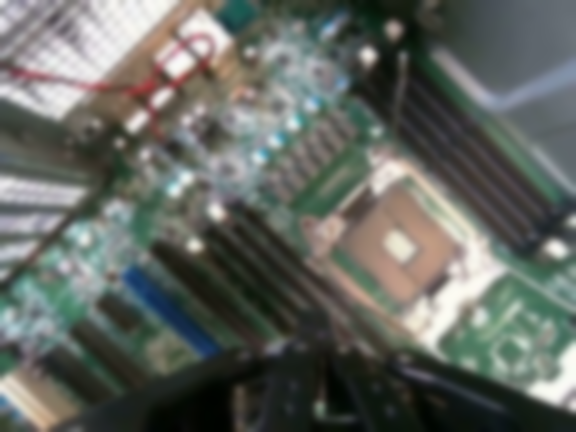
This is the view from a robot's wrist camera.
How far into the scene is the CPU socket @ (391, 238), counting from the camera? 204 millimetres
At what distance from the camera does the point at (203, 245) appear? 182 millimetres
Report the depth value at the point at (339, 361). 104 millimetres
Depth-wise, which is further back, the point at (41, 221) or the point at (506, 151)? the point at (506, 151)
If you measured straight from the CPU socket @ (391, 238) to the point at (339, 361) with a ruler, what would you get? 113 millimetres
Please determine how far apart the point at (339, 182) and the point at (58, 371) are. 183 millimetres
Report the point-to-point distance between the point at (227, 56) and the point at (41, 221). 125 millimetres
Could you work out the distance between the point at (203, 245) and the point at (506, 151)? 180 millimetres
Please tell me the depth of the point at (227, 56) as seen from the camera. 181 millimetres
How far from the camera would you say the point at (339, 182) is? 203 millimetres
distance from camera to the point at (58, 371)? 186 millimetres
